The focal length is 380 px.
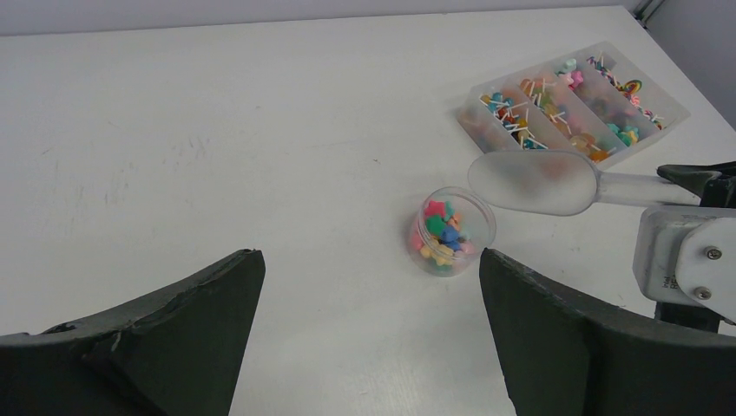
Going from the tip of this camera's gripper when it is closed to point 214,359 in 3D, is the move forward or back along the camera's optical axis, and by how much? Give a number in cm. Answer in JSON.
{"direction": "back", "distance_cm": 4.4}

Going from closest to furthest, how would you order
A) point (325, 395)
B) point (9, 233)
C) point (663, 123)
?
1. point (325, 395)
2. point (9, 233)
3. point (663, 123)

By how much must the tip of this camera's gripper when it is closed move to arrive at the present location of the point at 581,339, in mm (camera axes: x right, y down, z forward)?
(44, 7, -74)

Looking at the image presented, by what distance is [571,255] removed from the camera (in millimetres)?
460

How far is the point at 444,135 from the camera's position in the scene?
20.81 inches

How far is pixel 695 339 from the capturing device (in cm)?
6.1

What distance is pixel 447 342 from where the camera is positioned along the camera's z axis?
1.281 ft

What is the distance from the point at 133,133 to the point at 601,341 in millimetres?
540

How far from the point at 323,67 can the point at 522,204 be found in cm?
37.3

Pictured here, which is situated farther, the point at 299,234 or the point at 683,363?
the point at 299,234

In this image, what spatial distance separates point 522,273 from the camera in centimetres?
11.0

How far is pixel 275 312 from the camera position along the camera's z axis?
0.38 metres

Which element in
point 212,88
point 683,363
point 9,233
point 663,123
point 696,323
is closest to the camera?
point 683,363

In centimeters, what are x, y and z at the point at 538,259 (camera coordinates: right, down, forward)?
(19.9, 5.7, 45.2)

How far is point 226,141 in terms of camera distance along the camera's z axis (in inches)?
18.87

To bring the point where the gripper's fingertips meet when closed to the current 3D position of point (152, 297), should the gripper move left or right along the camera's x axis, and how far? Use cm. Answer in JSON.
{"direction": "left", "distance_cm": 5.3}

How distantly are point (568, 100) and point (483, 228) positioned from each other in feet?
0.87

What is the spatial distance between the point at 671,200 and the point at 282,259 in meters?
0.35

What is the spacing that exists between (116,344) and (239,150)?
0.44m

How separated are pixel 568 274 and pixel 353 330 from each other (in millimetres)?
265

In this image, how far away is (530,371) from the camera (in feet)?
0.33

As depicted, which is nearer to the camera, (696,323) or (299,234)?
(696,323)

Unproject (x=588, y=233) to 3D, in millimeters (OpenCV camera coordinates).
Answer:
(276, 27, 478)

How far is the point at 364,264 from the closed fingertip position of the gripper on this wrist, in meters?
0.28

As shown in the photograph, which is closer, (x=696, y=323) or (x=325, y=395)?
(x=696, y=323)

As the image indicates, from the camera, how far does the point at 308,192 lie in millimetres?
457

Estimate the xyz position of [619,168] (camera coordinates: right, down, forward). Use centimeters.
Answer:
(35.5, -6.3, 53.8)
